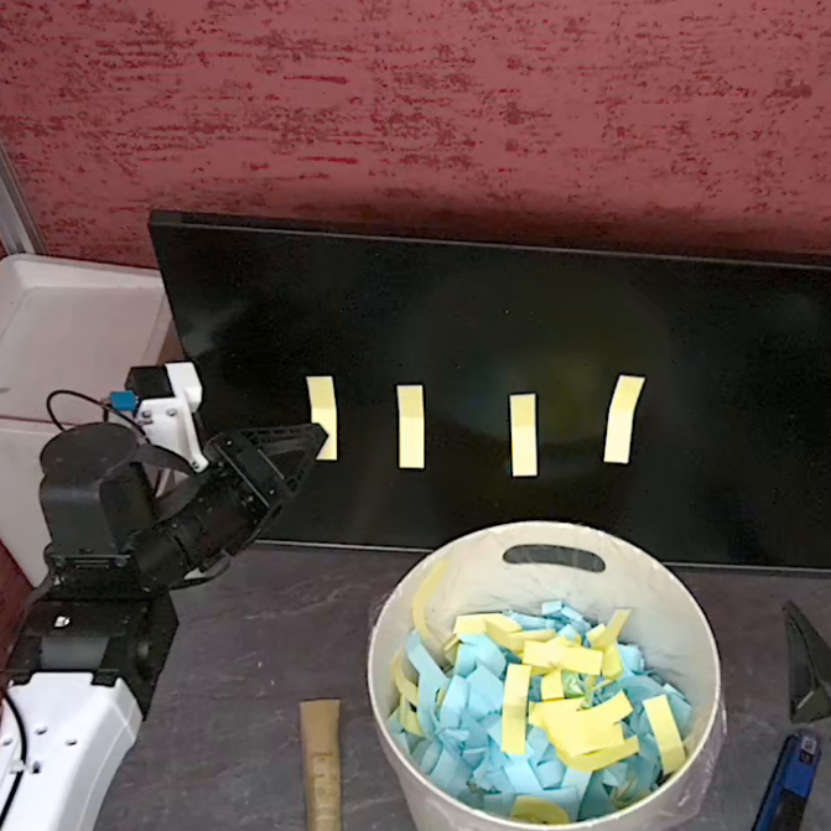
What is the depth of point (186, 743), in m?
0.937
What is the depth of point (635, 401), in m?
0.703
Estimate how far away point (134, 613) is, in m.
0.541
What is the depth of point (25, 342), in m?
0.975
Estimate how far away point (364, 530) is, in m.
1.101
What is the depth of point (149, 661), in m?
0.541
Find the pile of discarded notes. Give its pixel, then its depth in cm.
(544, 712), 70.1 cm
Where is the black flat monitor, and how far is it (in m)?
(753, 413), 1.157 m
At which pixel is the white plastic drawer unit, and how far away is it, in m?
(39, 354), 0.966 m
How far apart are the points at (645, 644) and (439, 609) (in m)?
0.187
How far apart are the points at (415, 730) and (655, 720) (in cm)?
19.8
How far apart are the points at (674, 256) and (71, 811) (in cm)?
49.2
